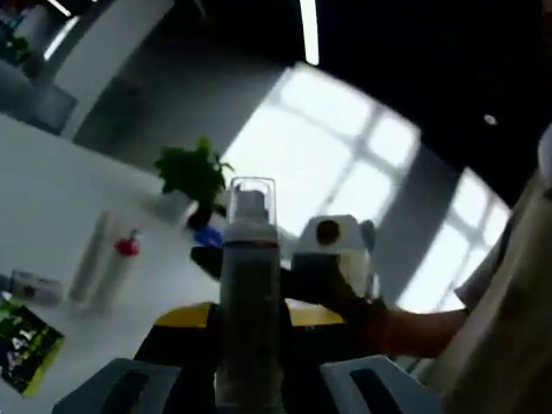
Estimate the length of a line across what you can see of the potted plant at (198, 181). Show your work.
True size ≈ 33.1 cm
Edge pixels: (172, 146), (214, 203)
Size in the image = √((214 − 172)² + (203 − 146)²) = 71 px
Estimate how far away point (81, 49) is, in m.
1.798
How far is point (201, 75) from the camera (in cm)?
274.7
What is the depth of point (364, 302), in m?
0.210
